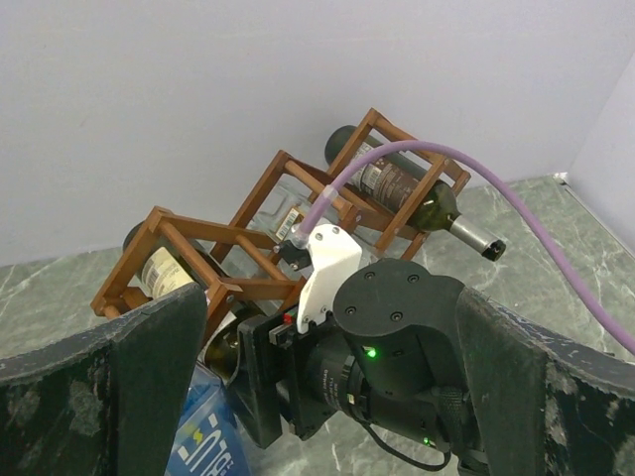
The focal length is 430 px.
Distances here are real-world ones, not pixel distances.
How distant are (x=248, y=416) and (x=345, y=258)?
14.8 centimetres

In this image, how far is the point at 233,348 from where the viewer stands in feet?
1.334

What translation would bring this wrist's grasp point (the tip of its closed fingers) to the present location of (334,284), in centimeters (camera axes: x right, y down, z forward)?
(0.8, 1.5, 15.8)

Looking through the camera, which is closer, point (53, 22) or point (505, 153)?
point (53, 22)

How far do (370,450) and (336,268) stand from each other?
30.5 centimetres

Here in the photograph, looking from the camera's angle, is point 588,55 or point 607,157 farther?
point 607,157

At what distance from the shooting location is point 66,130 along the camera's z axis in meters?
0.572

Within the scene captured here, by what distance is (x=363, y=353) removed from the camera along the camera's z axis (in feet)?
0.734

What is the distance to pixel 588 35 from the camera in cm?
66.1

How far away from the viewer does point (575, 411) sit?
0.070m

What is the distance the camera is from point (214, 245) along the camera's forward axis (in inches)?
20.45

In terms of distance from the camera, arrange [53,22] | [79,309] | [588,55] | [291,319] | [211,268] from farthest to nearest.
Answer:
[588,55] → [79,309] → [53,22] → [211,268] → [291,319]

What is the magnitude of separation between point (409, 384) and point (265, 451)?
33.5 cm

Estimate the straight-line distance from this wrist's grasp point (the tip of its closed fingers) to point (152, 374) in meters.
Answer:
0.063

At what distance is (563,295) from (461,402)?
0.541 m

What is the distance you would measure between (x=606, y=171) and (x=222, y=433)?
0.844 metres

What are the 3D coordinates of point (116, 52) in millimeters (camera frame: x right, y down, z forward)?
(-237, -220, 523)

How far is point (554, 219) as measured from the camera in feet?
2.548

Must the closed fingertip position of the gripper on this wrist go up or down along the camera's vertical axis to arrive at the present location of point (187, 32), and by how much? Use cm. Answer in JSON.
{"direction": "up", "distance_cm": 26.6}

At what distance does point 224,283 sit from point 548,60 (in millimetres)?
643

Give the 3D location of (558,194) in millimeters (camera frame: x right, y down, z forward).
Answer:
(486, -87, 829)

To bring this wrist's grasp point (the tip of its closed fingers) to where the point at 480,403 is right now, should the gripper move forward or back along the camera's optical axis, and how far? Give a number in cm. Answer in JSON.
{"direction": "back", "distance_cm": 3.0}

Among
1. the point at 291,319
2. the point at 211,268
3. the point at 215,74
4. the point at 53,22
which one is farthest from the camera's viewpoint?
the point at 215,74

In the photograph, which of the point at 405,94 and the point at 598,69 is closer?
the point at 405,94

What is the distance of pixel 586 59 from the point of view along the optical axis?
27.29 inches

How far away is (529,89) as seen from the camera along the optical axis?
2.329 feet

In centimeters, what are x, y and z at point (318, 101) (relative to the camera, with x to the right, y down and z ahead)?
(0.3, -20.0, 63.1)
